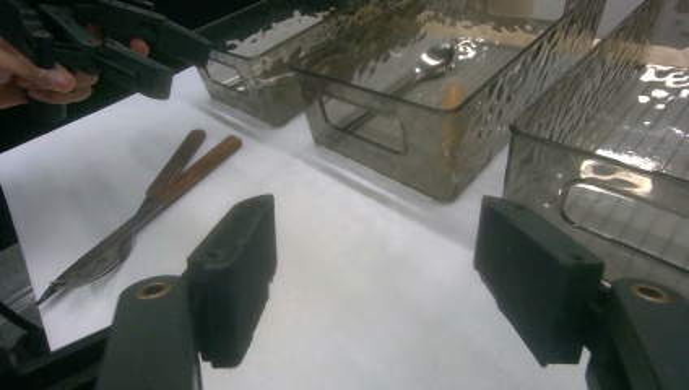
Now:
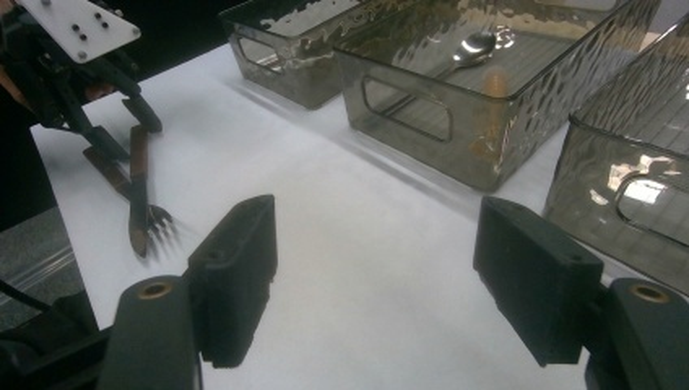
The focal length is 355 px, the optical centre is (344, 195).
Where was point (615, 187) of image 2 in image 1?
[558, 192]
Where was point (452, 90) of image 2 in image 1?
[404, 104]
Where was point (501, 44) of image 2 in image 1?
[463, 55]
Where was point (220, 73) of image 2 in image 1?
[188, 95]
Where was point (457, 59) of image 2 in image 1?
[418, 71]
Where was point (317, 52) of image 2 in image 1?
[279, 71]
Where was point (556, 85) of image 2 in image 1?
[504, 94]
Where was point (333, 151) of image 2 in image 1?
[298, 168]
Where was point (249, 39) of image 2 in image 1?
[213, 61]
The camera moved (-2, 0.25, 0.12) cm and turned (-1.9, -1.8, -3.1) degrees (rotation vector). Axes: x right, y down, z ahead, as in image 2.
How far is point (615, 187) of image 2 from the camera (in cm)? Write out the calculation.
Match in image 1: (558, 192)
Lens distortion: small
With the camera's turn undone = (558, 192) rotated by (1.9, 1.8, 3.1) degrees = (574, 192)
Parallax in x = 574 − 615 = -41 px
Pixels from centre = 574 − 344 = 230 px
Depth = (focal length × move right − pixels from centre × move ahead) / parallax = (355 × (-2) − 230 × 0.12) / (-41) = (-710 − 27.6) / (-41) = -737.6 / (-41) = 18.0 cm
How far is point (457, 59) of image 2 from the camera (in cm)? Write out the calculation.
Match in image 1: (418, 71)
Lens distortion: small
With the camera's turn undone = (418, 71) rotated by (1.9, 1.8, 3.1) degrees = (438, 61)
Parallax in x = 438 − 457 = -19 px
Pixels from centre = 438 − 344 = 94 px
Depth = (focal length × move right − pixels from centre × move ahead) / parallax = (355 × (-2) − 94 × 0.12) / (-19) = (-710 − 11.28) / (-19) = -721.28 / (-19) = 38.0 cm
